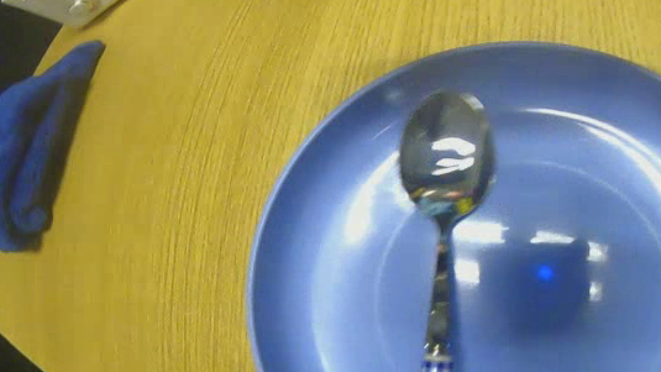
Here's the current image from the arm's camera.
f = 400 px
| the spoon at <437, 236> ↔ the bench at <247, 51> distance (millimetres) | 172 |
| estimated 3D distance, the spot at pixel <122, 350> to the spot at pixel <559, 5> (millimetres) | 332 |
| the spoon at <437, 236>-to-bench at <247, 51> depth gap (millimetres) | 88 |
| range to the spot at pixel <122, 350> (millimetres) | 220 |
| Distance (the spot at pixel <261, 339>, the spot at pixel <234, 184>) (millimetres) | 99 |
| the spot at pixel <377, 283> z distance from camera (millimetres) | 145 |
| the spot at pixel <261, 339> vs the spot at pixel <234, 184> nearer camera | spot at pixel <261, 339> |
| nearest to cam (the spot at pixel <559, 5>|the spot at pixel <278, 85>) | spot at pixel <559, 5> |
